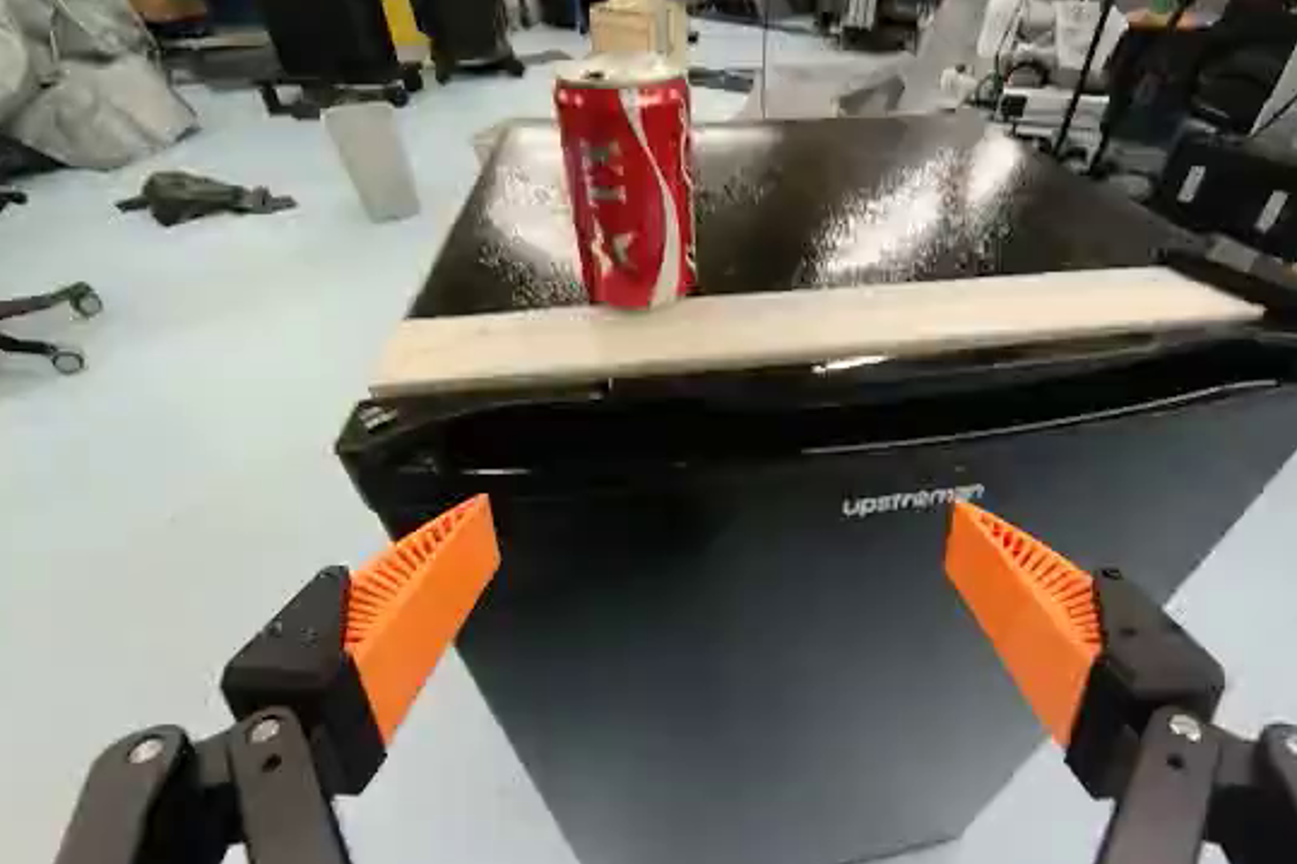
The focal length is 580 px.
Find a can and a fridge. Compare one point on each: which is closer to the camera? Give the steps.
Can: at (629, 186), depth ≈ 24.6 cm
Fridge: at (742, 684), depth ≈ 37.8 cm
Compare the depths: 24.6 < 37.8
Answer: can
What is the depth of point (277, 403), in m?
1.457
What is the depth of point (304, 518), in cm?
117.0
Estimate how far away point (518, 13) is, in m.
6.306
